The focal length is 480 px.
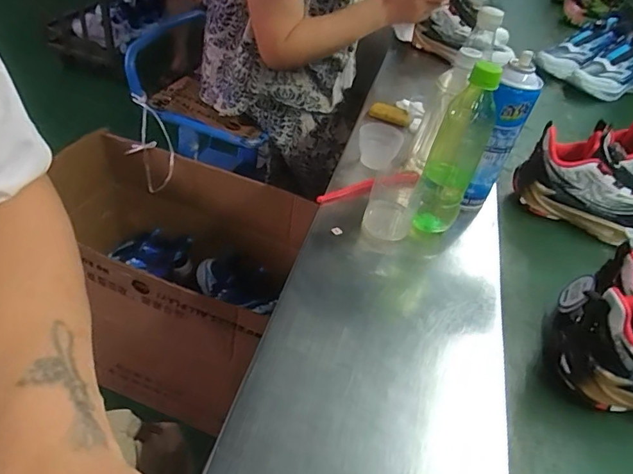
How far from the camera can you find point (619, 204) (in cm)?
68.4

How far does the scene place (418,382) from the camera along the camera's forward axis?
0.45 meters

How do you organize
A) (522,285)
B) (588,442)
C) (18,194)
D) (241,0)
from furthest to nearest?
1. (241,0)
2. (522,285)
3. (588,442)
4. (18,194)

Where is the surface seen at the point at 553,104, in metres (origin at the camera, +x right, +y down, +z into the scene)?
(0.570, -0.319, 1.157)

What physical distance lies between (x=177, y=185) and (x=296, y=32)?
0.45 metres

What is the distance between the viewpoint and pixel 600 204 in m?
0.69

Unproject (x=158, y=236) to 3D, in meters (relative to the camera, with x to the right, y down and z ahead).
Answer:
(-0.406, -0.003, 1.230)

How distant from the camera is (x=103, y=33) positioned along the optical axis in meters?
2.11

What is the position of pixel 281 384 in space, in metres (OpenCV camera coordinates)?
(-0.032, 0.132, 0.429)

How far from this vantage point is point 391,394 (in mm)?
434

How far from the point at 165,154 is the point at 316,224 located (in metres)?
0.59

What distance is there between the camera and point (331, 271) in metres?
0.55

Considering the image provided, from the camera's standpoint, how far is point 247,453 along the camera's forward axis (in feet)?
1.25

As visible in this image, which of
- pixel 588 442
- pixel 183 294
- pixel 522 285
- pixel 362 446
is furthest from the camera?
pixel 183 294

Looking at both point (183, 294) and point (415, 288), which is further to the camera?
point (183, 294)

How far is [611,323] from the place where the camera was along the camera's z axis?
1.467 feet

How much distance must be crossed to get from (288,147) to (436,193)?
1.888 ft

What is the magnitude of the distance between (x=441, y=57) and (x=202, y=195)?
24.89 inches

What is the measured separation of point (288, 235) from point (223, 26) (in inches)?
18.19

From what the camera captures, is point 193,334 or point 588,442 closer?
point 588,442

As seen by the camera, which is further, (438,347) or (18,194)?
(438,347)

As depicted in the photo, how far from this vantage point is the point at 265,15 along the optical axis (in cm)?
95.4

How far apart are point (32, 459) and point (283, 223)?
2.901 ft
